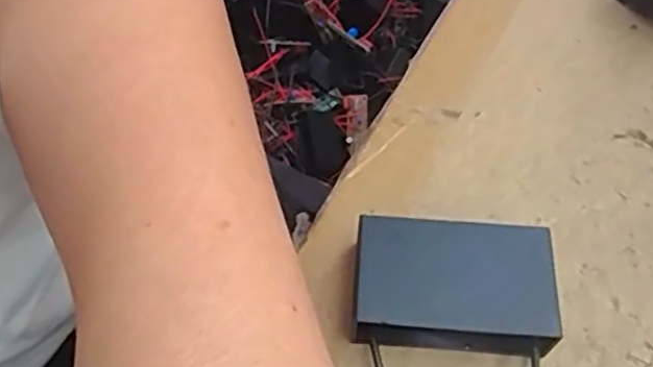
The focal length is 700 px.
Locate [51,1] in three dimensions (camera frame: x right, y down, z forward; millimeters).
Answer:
(-78, -52, 193)

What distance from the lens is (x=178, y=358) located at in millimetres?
128

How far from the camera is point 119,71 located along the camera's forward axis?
174 mm

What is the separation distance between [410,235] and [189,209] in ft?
0.189

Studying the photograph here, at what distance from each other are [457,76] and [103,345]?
139 mm

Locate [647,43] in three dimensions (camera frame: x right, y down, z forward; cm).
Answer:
(10.8, -4.8, 23.4)

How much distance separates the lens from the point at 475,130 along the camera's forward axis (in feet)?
0.706

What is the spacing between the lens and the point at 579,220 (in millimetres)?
201

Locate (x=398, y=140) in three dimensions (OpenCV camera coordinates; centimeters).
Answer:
(2.2, -1.4, 21.3)

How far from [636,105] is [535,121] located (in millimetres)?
33

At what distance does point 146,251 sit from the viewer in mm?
143

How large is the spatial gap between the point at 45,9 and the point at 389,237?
0.115m

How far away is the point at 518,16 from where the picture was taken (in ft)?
0.786

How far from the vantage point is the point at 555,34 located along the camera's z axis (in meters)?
0.236

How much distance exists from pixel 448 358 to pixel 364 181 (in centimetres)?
5.4

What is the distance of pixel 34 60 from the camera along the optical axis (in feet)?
0.628

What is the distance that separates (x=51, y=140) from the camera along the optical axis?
0.604 feet

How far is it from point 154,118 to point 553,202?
115 mm
